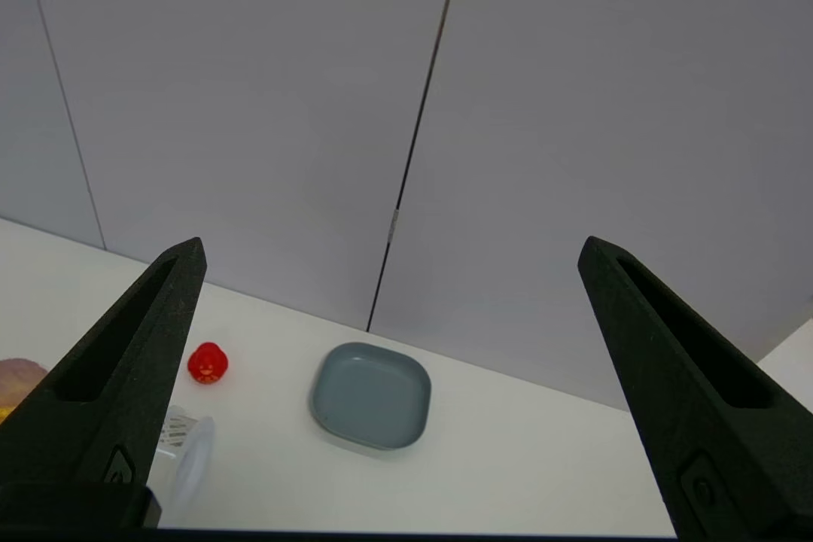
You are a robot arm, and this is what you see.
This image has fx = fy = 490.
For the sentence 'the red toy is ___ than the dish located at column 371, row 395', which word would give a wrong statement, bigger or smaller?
bigger
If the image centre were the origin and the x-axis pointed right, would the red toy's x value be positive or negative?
negative
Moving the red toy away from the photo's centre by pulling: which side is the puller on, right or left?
left
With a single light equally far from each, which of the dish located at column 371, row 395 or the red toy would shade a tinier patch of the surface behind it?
the red toy
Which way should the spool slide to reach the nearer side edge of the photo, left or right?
left
